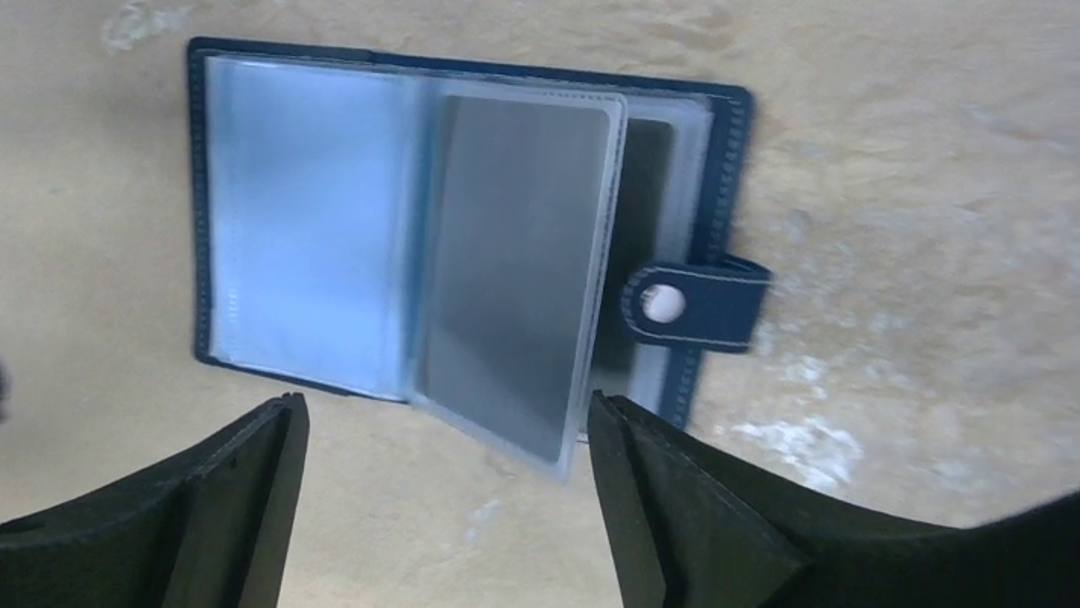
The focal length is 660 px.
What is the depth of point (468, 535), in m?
0.215
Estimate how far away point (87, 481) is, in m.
0.249
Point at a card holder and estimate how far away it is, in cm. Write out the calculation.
Location: (465, 213)
Edge pixels: (197, 237), (763, 292)
Span in the image = √((763 − 197)² + (292 − 237)²) = 569 px
True span ≈ 16.4 cm
Distance = focal length × true span / span in the image = 660 × 16.4 / 569 = 19.0 cm
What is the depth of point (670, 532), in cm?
10.1
